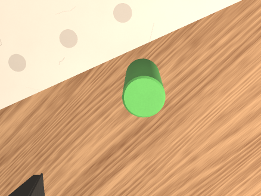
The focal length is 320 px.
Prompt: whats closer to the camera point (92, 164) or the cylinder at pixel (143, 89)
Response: It's the cylinder at pixel (143, 89).

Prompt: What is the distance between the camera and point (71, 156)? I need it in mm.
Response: Around 255 millimeters.

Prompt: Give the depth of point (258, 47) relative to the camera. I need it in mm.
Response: It's roughly 227 millimeters from the lens.

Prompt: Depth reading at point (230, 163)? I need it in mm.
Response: The camera is 253 millimeters from point (230, 163).

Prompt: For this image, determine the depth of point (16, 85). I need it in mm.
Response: Around 237 millimeters.

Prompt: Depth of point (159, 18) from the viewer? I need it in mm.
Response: The camera is 221 millimeters from point (159, 18).

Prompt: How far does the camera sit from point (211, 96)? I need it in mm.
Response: 238 millimeters, roughly.

